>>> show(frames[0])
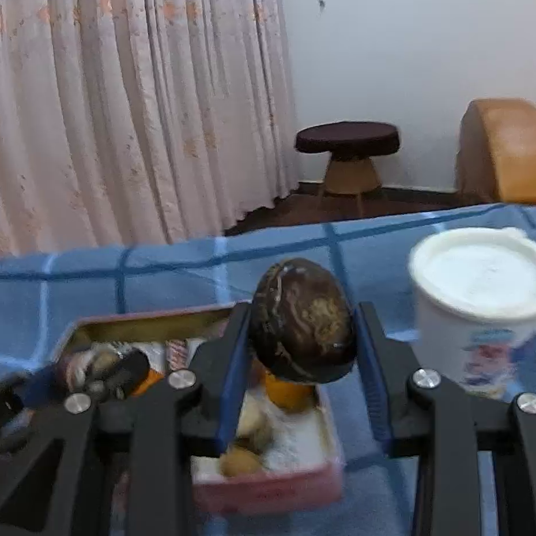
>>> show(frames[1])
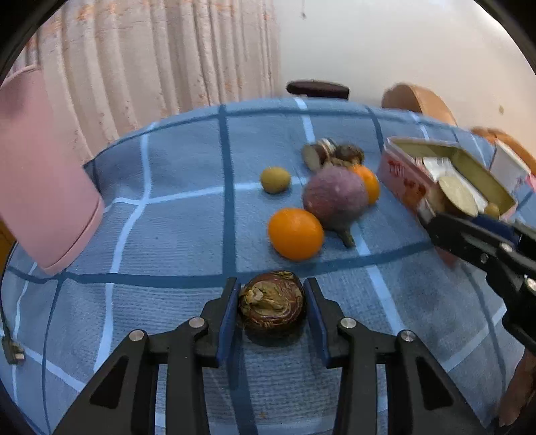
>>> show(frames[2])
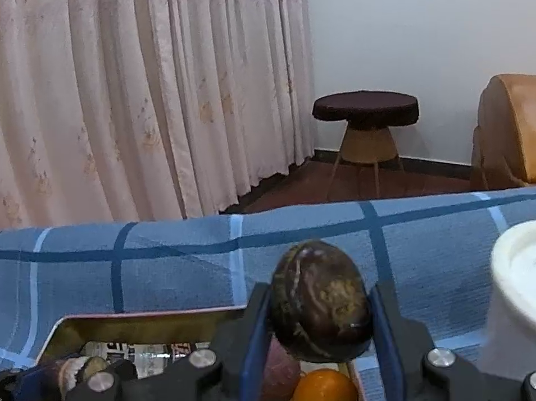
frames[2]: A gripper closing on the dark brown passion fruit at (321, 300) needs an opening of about 1.3 inches.
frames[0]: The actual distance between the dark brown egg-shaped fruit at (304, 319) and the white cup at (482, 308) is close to 4.2 inches.
